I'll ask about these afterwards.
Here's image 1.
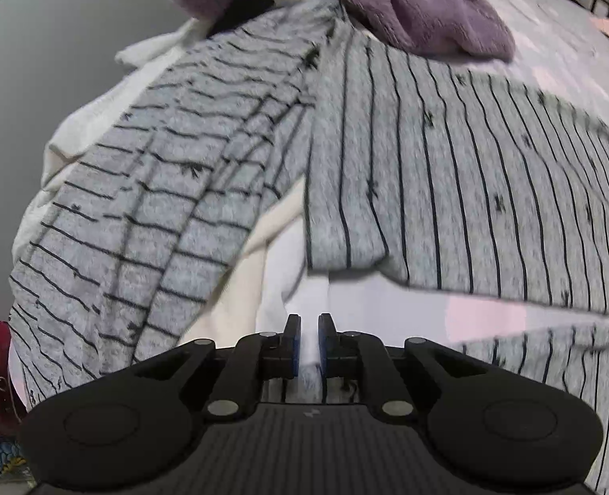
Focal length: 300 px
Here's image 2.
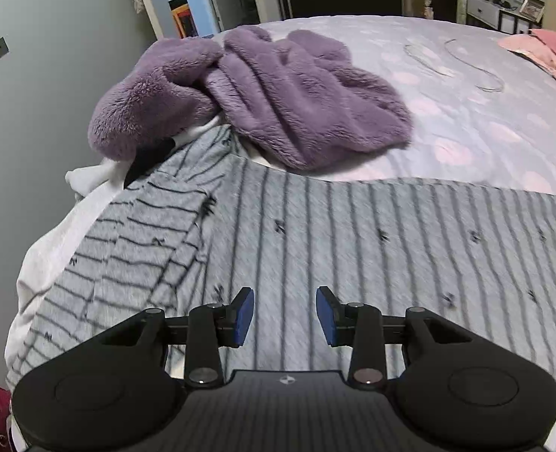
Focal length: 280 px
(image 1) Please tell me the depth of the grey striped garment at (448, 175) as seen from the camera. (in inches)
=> Roughly 9.2 inches
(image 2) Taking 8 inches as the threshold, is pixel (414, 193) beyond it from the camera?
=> Yes
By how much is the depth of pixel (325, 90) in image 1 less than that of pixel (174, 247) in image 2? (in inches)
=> 1.8 inches
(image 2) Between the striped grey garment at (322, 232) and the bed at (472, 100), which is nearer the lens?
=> The striped grey garment
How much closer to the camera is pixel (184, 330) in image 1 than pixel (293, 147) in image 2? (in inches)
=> 7.5 inches
